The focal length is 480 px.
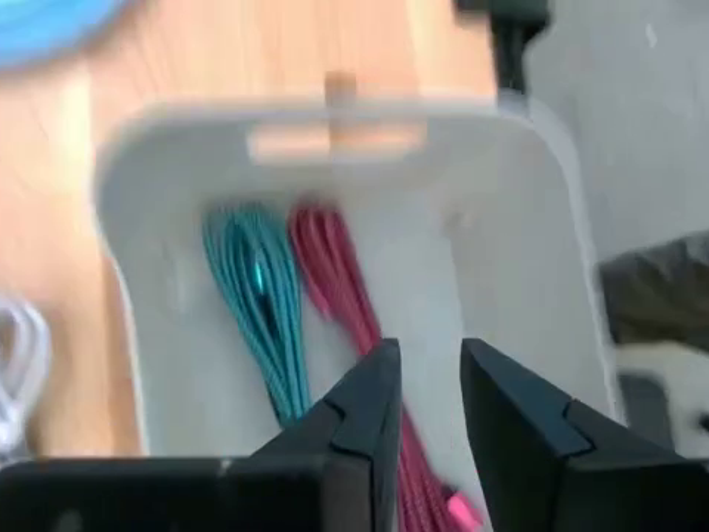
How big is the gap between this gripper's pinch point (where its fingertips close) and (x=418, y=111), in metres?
0.08

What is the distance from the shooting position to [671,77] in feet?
4.55

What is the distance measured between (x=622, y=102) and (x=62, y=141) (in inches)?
58.89

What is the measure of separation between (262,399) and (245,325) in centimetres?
3.3

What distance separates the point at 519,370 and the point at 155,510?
0.218ft

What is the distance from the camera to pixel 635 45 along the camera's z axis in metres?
1.37

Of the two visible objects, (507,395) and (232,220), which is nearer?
(507,395)

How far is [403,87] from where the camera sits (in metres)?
0.23

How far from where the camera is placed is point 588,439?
6.1 centimetres

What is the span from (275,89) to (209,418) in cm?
13.9

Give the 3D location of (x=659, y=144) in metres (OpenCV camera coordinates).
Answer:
(0.893, -0.357, 1.339)

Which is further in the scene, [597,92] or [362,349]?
[597,92]

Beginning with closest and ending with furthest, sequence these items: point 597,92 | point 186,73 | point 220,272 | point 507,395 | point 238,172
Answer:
1. point 507,395
2. point 238,172
3. point 220,272
4. point 186,73
5. point 597,92

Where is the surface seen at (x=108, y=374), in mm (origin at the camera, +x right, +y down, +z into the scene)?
(-90, 40, 180)

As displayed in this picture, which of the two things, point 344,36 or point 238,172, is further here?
point 344,36

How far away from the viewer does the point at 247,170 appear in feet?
0.52

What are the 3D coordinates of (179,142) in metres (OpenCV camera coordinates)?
(-0.047, -0.034, 0.133)

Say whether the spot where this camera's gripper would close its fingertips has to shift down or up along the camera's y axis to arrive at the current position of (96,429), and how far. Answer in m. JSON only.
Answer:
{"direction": "down", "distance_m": 0.039}

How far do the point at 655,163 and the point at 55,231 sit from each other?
1.53 meters

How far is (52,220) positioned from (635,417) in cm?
23.5

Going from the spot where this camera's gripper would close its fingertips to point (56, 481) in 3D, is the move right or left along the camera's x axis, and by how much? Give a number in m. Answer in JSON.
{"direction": "left", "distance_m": 0.039}

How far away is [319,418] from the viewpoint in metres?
0.07

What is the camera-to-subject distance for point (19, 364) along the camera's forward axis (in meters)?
0.16

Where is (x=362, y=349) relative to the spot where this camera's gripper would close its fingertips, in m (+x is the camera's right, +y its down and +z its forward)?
(-0.013, 0.014, 0.085)

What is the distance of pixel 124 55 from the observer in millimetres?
197

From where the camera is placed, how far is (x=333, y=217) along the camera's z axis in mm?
196

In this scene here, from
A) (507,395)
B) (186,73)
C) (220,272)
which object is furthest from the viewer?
(186,73)
